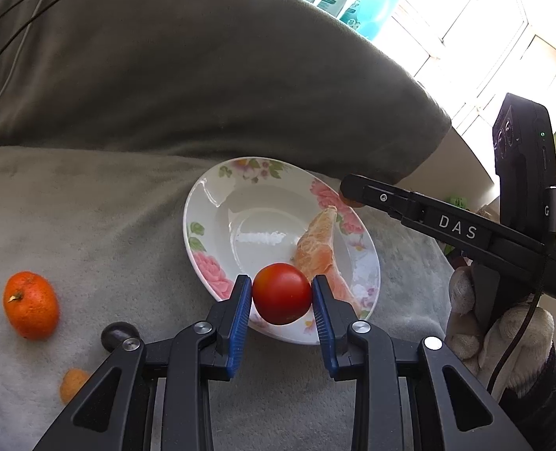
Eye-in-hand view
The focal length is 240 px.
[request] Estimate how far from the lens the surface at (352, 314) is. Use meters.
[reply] 0.088 m
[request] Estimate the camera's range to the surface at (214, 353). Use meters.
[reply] 0.072 m
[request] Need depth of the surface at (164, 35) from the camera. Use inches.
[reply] 5.7 in
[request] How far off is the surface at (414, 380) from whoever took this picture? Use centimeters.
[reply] 6.1 cm
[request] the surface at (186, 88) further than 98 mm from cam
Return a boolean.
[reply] true
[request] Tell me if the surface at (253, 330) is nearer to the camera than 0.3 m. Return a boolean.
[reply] true
